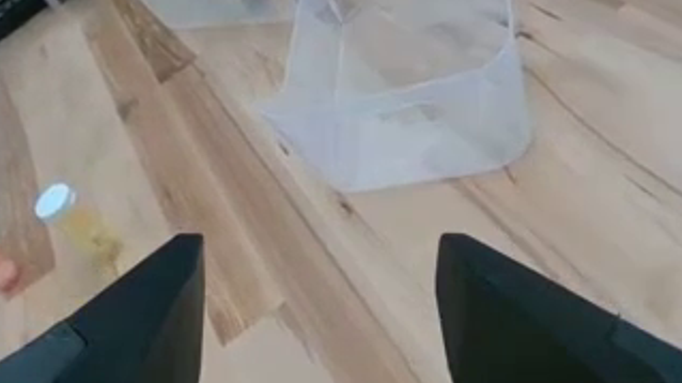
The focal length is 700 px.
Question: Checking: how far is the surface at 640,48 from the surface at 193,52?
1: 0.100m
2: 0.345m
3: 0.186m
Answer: 2

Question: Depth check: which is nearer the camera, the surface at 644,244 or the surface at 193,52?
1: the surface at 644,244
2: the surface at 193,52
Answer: 1

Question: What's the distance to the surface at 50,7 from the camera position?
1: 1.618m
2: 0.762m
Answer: 2

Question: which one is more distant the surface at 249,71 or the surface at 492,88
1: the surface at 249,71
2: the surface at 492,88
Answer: 1

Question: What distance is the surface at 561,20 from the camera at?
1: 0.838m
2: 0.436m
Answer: 2

